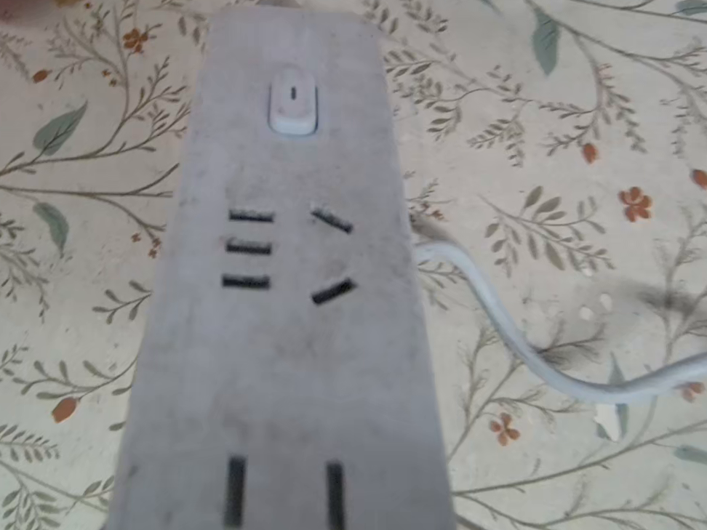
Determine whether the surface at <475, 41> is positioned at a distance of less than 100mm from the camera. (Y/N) N.
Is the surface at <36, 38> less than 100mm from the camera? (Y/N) N.
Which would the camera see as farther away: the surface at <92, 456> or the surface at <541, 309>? The surface at <541, 309>.
